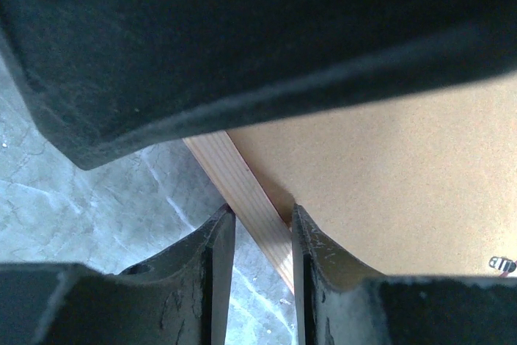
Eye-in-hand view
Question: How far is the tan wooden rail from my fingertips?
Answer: 0.8 inches.

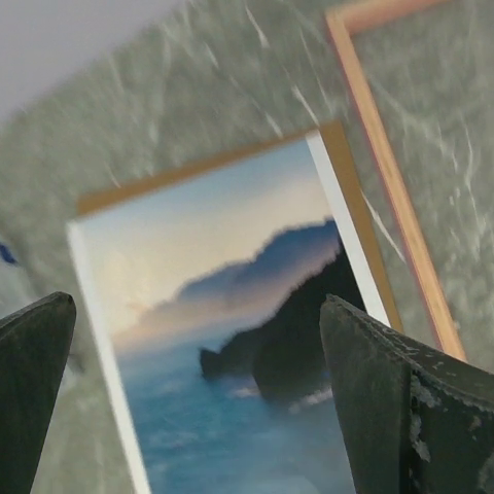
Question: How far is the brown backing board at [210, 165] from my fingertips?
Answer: 13.8 inches.

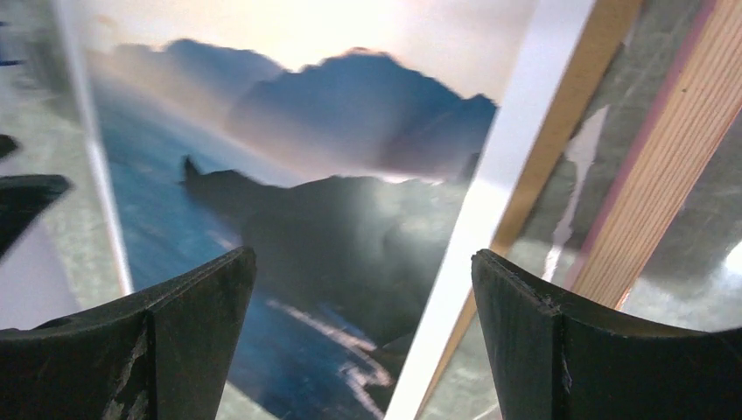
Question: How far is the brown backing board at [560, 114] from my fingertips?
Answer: 3.5 inches.

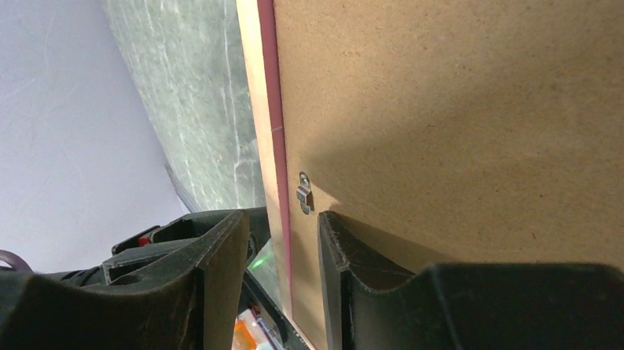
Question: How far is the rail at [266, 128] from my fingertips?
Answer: 1.6 inches.

